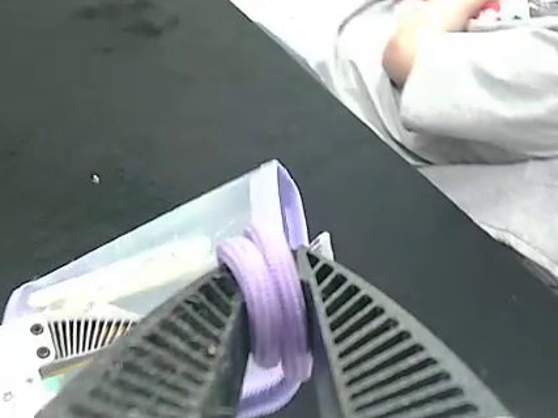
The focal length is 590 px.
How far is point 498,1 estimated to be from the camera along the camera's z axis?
783 millimetres

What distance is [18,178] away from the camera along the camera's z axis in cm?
49.0

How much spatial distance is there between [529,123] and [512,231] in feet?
0.35

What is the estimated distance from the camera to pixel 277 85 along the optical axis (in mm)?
606

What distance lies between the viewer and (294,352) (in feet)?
0.40

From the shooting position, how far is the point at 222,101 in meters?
0.58

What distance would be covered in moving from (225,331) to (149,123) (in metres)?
0.47

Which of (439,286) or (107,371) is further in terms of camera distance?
(439,286)

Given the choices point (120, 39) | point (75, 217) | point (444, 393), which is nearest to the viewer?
point (444, 393)

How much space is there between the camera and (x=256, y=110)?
1.901ft

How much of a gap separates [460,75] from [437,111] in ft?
0.15

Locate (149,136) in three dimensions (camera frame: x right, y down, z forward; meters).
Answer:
(-0.116, -0.065, 0.538)

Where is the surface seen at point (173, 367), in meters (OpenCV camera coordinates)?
(-0.017, 0.025, 0.098)

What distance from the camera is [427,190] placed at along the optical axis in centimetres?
55.6

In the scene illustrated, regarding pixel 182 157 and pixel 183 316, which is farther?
pixel 182 157

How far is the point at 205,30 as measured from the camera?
638 mm

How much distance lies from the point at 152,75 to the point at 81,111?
0.08 metres

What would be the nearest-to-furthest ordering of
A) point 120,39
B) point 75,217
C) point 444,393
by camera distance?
point 444,393, point 75,217, point 120,39

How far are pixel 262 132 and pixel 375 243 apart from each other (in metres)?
0.15

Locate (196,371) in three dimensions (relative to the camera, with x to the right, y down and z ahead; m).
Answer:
(-0.013, 0.026, 0.097)

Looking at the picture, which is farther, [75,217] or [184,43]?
[184,43]

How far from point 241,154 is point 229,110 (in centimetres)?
5.7

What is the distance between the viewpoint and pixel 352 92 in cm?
76.4
